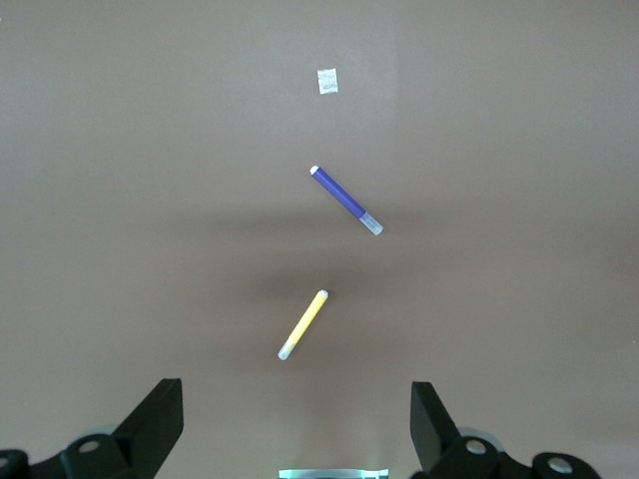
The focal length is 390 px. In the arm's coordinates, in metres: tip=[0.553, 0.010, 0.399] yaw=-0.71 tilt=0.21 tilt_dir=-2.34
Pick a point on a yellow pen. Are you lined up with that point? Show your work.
Yellow pen: at (303, 323)
Where the gripper would land: (318, 205)
Error right in the picture ≈ -0.027 m
Error up in the picture ≈ -0.182 m
Picture right, in the arm's axes = (cos(yaw), sin(yaw)) = (cos(-0.71), sin(-0.71)) = (0.758, -0.652)
Picture up, in the arm's axes = (-sin(yaw), cos(yaw)) = (0.652, 0.758)
Move = error right × picture right + error up × picture up = -0.027 × (0.758, -0.652) + (-0.182) × (0.652, 0.758) = (-0.139, -0.120) m
Goal = tip + move = (0.553, 0.010) + (-0.139, -0.120) = (0.414, -0.110) m
Distance to move = √((-0.139)² + (-0.120)²) = 0.184 m
Lined up (within 0.02 m)? 0.184 ≥ 0.02, so no
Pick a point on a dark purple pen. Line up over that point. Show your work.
Dark purple pen: at (346, 201)
Where the gripper would land: (318, 205)
Error right in the picture ≈ 0.041 m
Error up in the picture ≈ 0.005 m
Picture right, in the arm's axes = (cos(yaw), sin(yaw)) = (cos(-0.71), sin(-0.71)) = (0.758, -0.652)
Picture up, in the arm's axes = (-sin(yaw), cos(yaw)) = (0.652, 0.758)
Move = error right × picture right + error up × picture up = 0.041 × (0.758, -0.652) + 0.005 × (0.652, 0.758) = (0.034, -0.023) m
Goal = tip + move = (0.553, 0.010) + (0.034, -0.023) = (0.587, -0.013) m
Distance to move = √(0.034² + (-0.023)²) = 0.041 m
Lined up before moving (within 0.02 m)? 0.041 ≥ 0.02, so no
